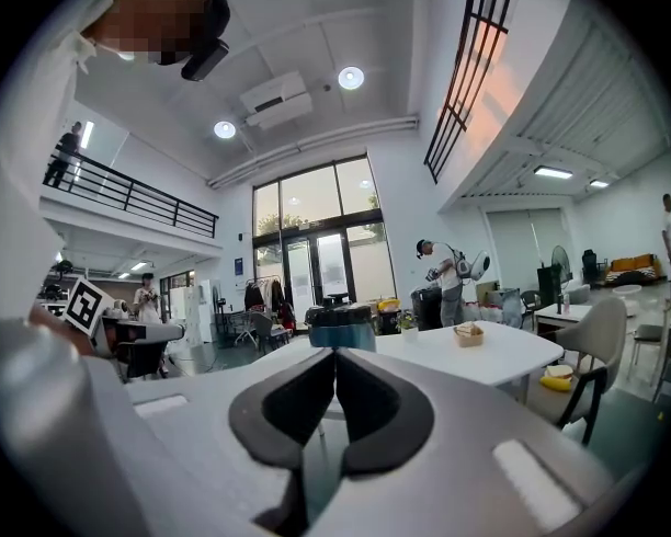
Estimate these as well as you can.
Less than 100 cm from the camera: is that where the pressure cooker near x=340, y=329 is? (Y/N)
Y
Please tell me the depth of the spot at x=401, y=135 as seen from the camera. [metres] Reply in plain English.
In this image, the depth of the spot at x=401, y=135 is roughly 3.363 m.
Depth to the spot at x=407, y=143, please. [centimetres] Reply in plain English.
The range from the camera to the spot at x=407, y=143 is 332.3 cm.
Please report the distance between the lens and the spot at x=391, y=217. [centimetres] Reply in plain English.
The spot at x=391, y=217 is at a depth of 331.9 cm.
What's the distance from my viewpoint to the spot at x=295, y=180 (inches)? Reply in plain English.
The spot at x=295, y=180 has a depth from the camera of 167.9 in.
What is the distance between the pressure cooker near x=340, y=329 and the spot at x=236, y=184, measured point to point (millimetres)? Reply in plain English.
The estimated distance from the spot at x=236, y=184 to the pressure cooker near x=340, y=329 is 5647 mm.
